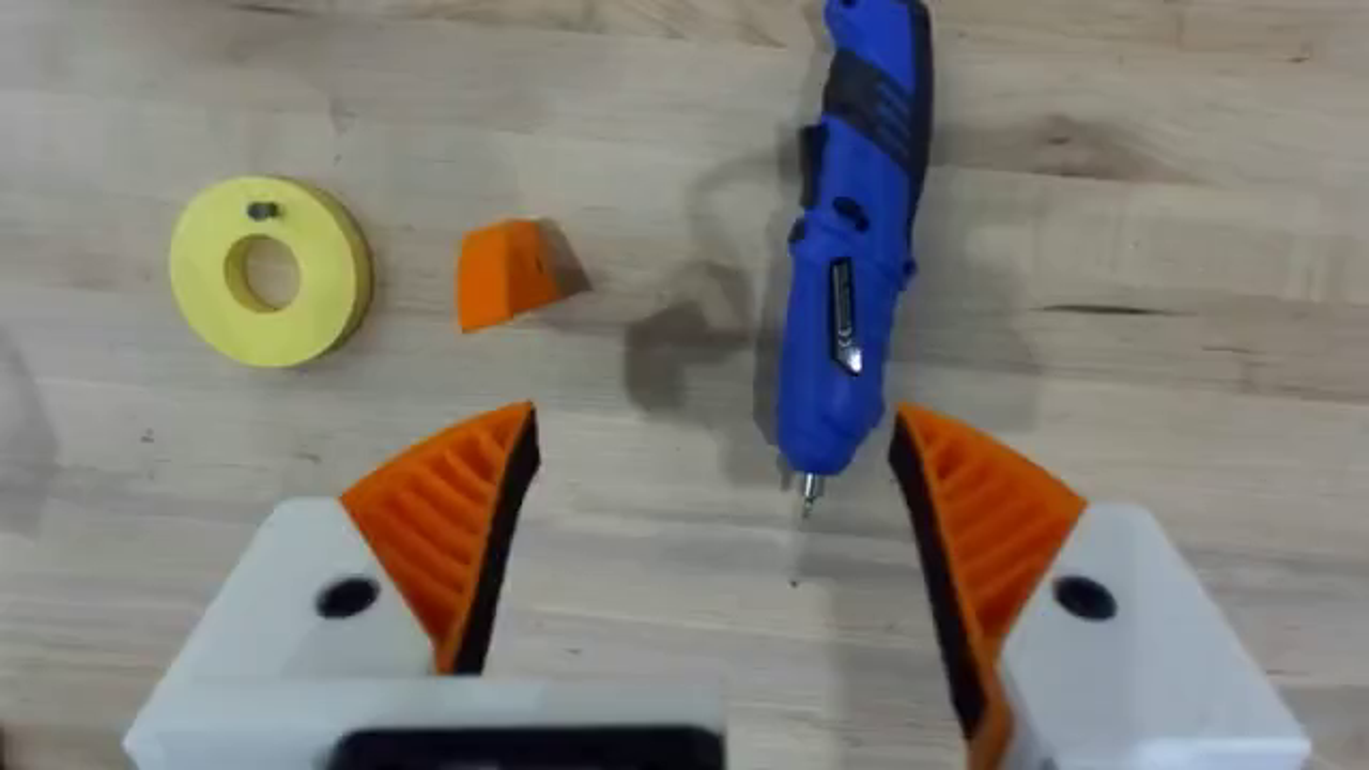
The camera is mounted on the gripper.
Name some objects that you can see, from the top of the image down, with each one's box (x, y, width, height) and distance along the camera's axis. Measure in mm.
blue electric screwdriver: [776, 0, 157, 513], 323 mm
yellow tape roll: [169, 178, 201, 190], 364 mm
orange plastic block: [456, 220, 107, 112], 303 mm

